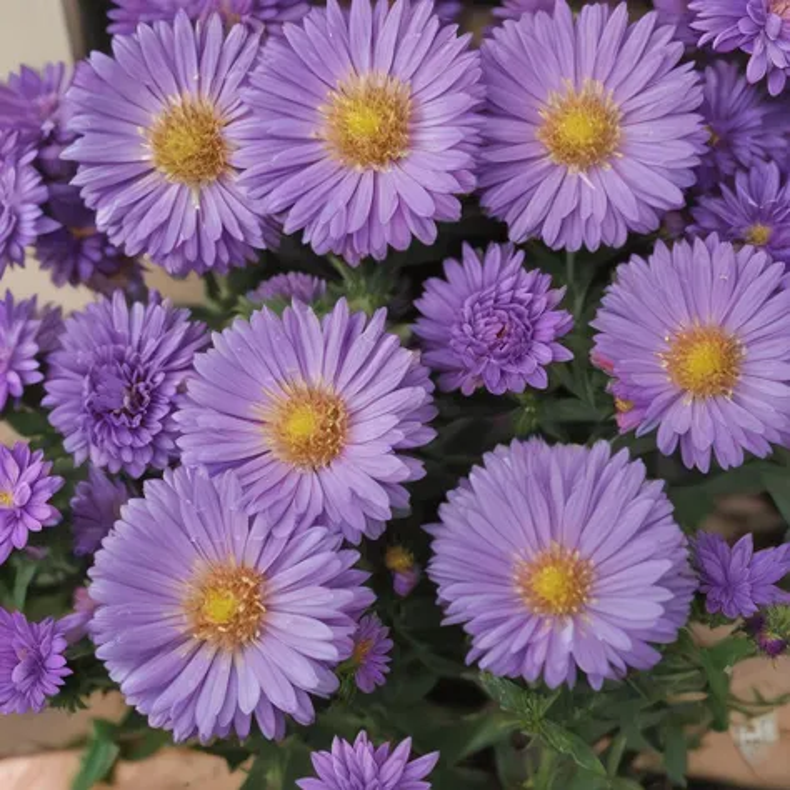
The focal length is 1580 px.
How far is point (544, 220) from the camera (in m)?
0.220
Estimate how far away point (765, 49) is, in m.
0.214
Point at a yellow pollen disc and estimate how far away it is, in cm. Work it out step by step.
Pixel: (369, 122)
Opposite edges: (355, 167), (380, 77)
Apparent size = sqrt((380 - 355)**2 + (167 - 77)**2) = 93 px
Actual size ~ 1.3 cm
Depth = focal length * actual size / apparent size = 1580 * 1.3 / 93 = 22.1 cm
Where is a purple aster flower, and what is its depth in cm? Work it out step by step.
Pixel: (222, 610)
Opposite edges: (105, 540), (335, 680)
Apparent size = sqrt((335 - 105)**2 + (680 - 540)**2) = 269 px
Actual size ~ 3.5 cm
Depth = focal length * actual size / apparent size = 1580 * 3.5 / 269 = 20.6 cm
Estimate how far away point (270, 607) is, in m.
0.205
